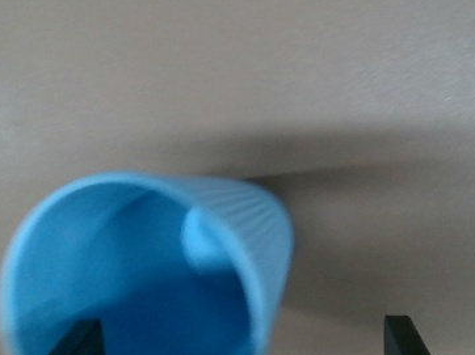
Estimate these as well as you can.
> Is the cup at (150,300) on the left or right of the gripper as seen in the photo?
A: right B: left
B: left
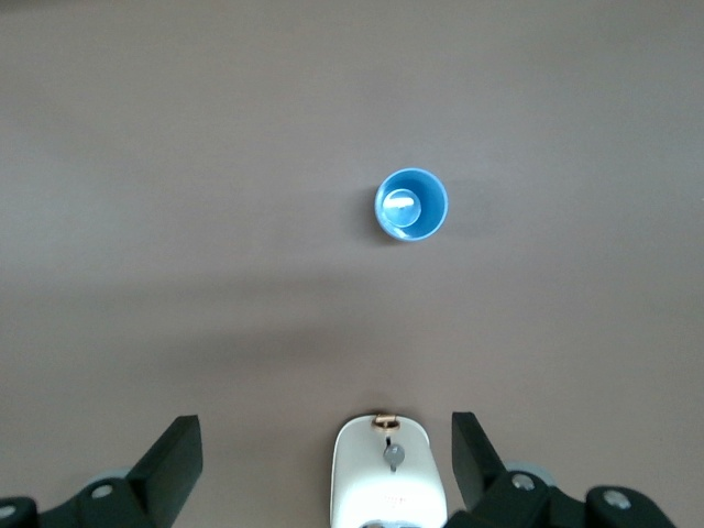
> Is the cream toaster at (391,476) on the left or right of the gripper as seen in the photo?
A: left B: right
B: right
